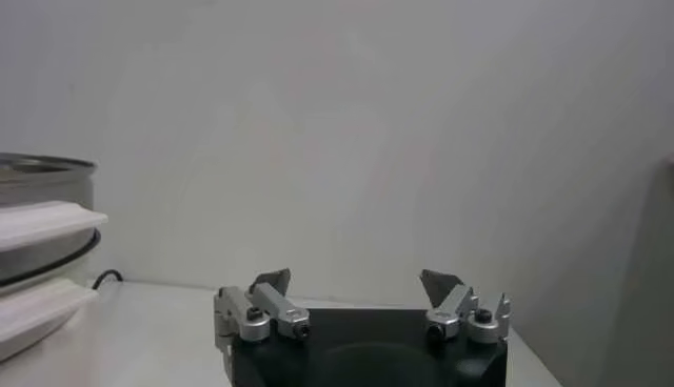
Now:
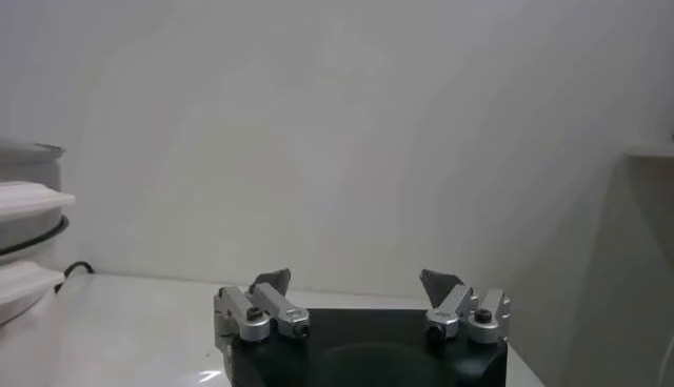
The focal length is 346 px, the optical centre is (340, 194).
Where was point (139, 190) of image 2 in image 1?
[165, 201]
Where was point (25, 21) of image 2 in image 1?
[62, 40]
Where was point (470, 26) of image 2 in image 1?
[495, 31]
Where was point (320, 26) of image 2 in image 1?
[342, 36]
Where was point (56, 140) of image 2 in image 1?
[88, 152]
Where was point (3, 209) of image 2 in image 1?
[41, 233]
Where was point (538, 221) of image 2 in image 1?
[569, 231]
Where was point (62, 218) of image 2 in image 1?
[95, 232]
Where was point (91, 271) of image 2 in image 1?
[120, 279]
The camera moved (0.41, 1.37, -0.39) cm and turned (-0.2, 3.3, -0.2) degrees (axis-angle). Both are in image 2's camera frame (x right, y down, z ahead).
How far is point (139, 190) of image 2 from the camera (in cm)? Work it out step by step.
In image 1: (165, 201)
Lens distortion: small
Corrected for the turn = (165, 201) rotated by (0.2, -3.3, 0.2) degrees = (139, 199)
Disparity in y = 199 - 190 = 9 px, too small to triangulate
Depth by eye ≈ 56.5 cm
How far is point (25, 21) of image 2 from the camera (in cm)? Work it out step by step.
In image 1: (62, 40)
Lens distortion: small
Corrected for the turn = (62, 40) rotated by (0.2, -3.3, 0.2) degrees = (28, 30)
Disparity in y = 30 - 21 = 9 px, too small to triangulate
Depth by eye ≈ 53.3 cm
